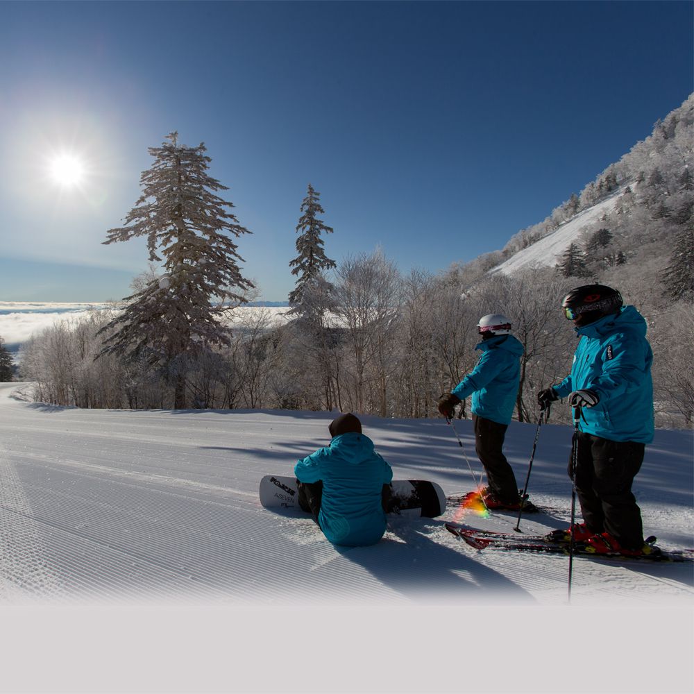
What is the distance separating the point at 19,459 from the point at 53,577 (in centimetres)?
448

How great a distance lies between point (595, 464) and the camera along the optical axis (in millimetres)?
2496

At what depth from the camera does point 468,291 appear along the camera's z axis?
2353cm

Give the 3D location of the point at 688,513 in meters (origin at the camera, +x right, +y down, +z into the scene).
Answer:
(3.13, 1.53, 3.34)

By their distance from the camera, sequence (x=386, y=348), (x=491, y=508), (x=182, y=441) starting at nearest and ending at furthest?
(x=491, y=508)
(x=182, y=441)
(x=386, y=348)

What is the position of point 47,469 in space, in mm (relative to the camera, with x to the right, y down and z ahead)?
(-3942, 1612, 4809)

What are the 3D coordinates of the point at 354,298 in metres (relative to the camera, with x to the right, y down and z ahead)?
(0.40, -2.46, 18.38)

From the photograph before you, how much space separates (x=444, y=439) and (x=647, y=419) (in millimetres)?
4260

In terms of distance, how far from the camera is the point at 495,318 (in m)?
3.56

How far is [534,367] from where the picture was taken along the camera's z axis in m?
21.5

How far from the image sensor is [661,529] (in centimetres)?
304

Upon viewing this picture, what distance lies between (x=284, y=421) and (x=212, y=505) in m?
5.61

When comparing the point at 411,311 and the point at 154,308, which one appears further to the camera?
the point at 411,311

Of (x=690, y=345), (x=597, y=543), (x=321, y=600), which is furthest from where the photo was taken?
(x=690, y=345)

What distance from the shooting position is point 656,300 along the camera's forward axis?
1652 inches

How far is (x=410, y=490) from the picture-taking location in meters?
3.27

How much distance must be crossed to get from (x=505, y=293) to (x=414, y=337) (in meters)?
5.81

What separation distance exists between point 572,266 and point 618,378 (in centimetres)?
6894

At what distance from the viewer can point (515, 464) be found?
197 inches

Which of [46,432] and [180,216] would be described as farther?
[180,216]

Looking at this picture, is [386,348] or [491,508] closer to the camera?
[491,508]

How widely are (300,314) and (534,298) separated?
13179mm

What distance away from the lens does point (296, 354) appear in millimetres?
21000
